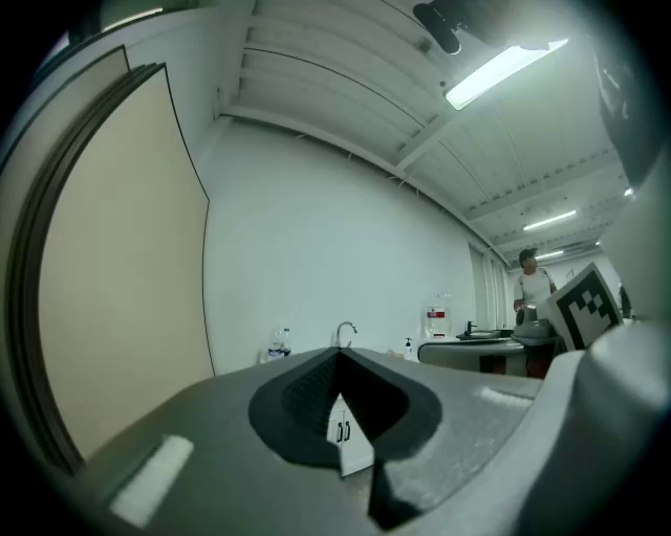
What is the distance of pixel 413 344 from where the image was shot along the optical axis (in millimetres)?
1456

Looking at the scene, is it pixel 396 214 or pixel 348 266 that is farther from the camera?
pixel 396 214

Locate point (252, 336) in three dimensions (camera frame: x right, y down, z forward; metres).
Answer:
(-0.539, 0.439, 0.891)

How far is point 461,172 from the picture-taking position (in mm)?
1729

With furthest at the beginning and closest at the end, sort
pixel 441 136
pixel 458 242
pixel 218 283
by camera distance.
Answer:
pixel 458 242
pixel 441 136
pixel 218 283

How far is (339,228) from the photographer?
1.36 metres

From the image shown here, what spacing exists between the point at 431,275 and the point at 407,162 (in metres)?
1.41

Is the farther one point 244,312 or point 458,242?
point 458,242

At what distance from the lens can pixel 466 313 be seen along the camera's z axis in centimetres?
210.5

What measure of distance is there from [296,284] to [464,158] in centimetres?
258.7

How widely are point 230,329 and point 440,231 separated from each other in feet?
9.29

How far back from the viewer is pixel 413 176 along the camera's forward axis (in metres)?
1.85

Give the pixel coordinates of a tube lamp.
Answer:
(503, 71)

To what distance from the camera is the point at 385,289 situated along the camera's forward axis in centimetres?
143.3

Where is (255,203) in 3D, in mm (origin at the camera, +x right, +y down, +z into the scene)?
(-620, -491, 1078)

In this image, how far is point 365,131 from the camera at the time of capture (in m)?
1.41

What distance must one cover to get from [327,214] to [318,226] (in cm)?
16.4

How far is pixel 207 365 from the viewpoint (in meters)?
0.66
